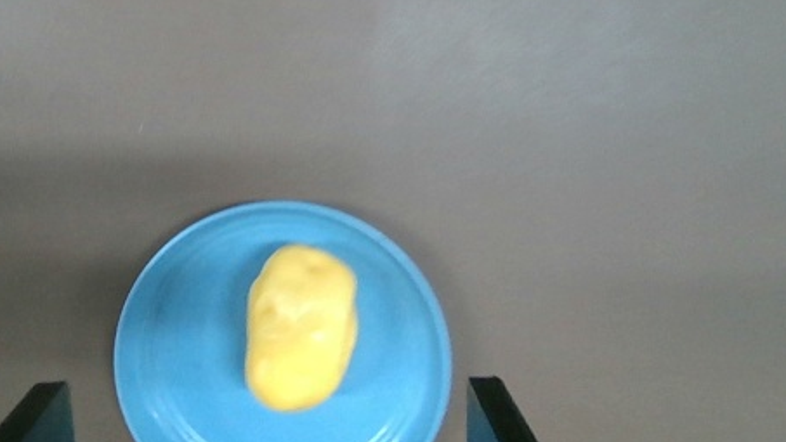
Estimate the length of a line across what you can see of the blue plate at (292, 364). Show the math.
Physical size ≈ 19.4 cm
Edges: (115, 364), (450, 364)
Size in pixels = 450 − 115 = 335 px
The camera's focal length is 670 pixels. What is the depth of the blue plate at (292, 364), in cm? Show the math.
Depth = focal length × physical size ÷ size in pixels = 670 × 19.4 ÷ 335 = 38.8 cm
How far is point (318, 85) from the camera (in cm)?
39.4
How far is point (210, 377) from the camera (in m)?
0.404
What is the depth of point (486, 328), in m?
0.402
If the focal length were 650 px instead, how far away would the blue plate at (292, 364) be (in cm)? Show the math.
Depth = focal length × physical size ÷ size in pixels = 650 × 19.4 ÷ 335 = 37.6 cm
